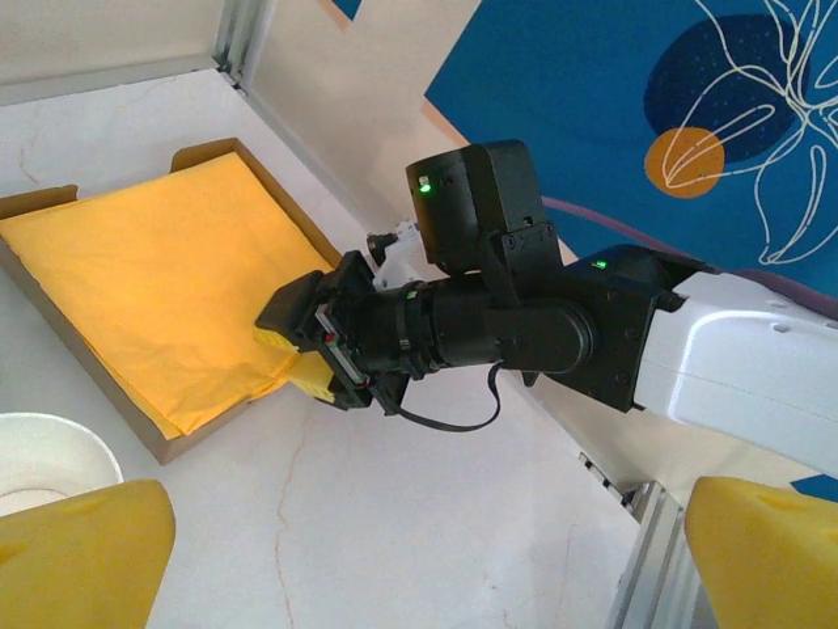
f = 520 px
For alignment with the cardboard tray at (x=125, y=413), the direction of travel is left.
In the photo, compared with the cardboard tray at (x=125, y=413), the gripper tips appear lower.
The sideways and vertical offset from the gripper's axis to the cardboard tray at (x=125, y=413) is 20.8 centimetres to the left and 14.4 centimetres down.
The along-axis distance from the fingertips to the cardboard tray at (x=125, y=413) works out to 22.0 centimetres.
